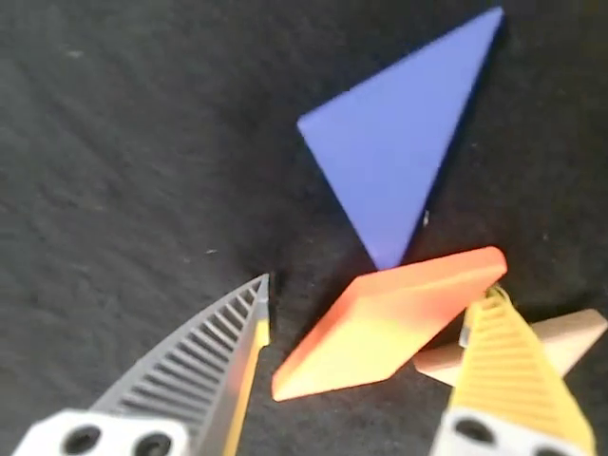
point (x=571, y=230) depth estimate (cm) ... 10.9
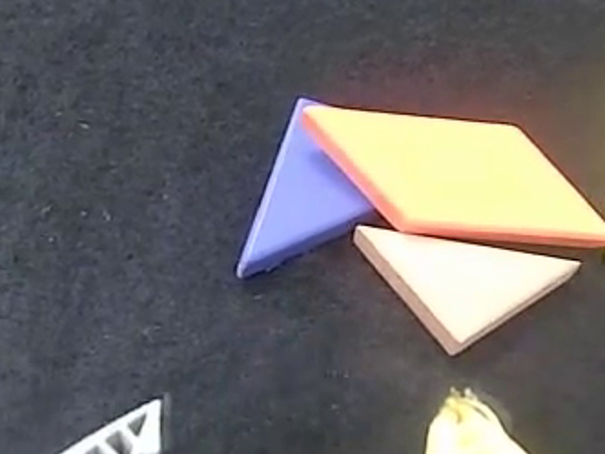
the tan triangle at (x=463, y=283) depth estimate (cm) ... 18.2
